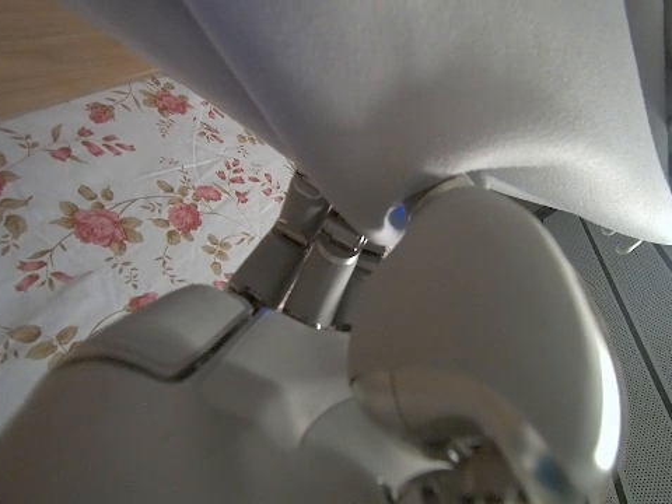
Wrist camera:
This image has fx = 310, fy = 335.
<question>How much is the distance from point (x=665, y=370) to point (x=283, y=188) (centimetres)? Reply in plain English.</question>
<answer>It comes to 131.7 centimeters.</answer>
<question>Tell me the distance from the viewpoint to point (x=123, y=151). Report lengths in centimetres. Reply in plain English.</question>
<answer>Estimated at 52.8 centimeters.</answer>
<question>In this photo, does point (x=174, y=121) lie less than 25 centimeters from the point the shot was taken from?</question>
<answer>no</answer>
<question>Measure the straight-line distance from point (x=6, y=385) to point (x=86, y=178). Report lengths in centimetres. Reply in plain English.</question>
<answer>I get 25.9 centimeters.</answer>
